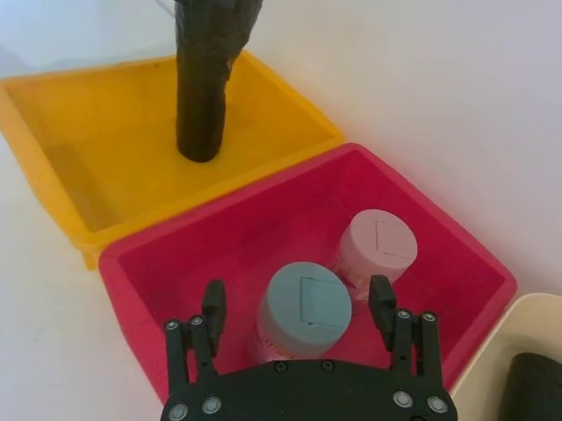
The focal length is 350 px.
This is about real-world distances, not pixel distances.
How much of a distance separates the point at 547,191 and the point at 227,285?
10.51 inches

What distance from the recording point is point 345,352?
26.5 cm

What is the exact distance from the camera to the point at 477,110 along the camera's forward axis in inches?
11.46

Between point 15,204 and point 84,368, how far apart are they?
156 millimetres

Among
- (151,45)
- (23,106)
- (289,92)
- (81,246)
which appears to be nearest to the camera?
(81,246)

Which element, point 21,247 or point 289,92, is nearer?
point 21,247

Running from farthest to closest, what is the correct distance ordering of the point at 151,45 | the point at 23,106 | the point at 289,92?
the point at 151,45 → the point at 289,92 → the point at 23,106

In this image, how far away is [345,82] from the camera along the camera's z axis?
38.3 centimetres

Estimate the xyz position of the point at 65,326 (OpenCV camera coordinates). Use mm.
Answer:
(-151, 81, 237)

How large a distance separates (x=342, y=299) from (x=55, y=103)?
300mm

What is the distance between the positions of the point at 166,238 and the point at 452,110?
0.266m

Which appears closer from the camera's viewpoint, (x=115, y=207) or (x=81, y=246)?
(x=81, y=246)

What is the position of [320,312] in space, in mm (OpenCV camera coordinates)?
(21, 56, 190)

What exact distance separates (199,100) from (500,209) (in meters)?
0.283

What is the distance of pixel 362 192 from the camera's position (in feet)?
1.097

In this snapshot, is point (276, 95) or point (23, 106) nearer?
point (23, 106)

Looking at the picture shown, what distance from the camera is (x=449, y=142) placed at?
32.0cm

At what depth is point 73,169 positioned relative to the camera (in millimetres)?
322

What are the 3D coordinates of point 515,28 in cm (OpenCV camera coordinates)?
(17.0, -13.3, 24.9)

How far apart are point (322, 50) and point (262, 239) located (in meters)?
0.231

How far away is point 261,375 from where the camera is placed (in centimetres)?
11.1

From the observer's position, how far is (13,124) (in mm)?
262

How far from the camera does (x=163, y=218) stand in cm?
23.7
